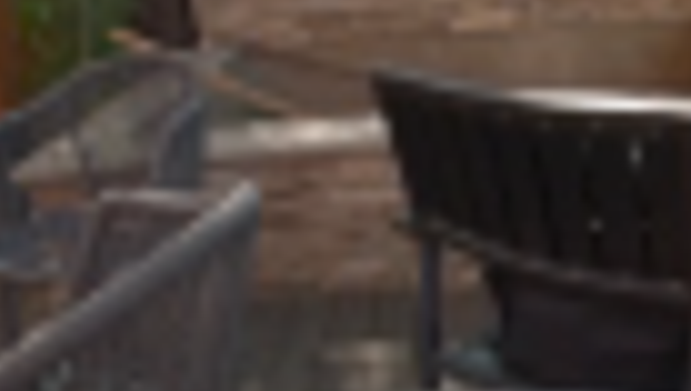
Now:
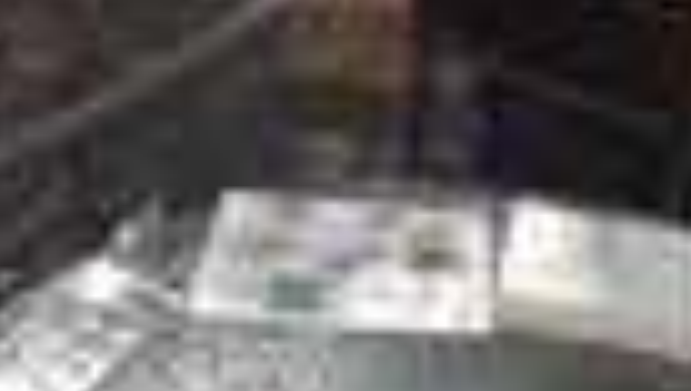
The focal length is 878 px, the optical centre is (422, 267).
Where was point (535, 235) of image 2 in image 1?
out of view
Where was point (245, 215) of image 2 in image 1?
out of view
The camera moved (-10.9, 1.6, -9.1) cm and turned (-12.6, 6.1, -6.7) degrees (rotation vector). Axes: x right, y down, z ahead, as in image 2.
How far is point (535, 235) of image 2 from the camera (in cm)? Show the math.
In image 1: out of view, so can't triangulate
Depth ≈ 64.4 cm
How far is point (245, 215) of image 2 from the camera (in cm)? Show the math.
In image 1: out of view, so can't triangulate
Depth ≈ 68.7 cm
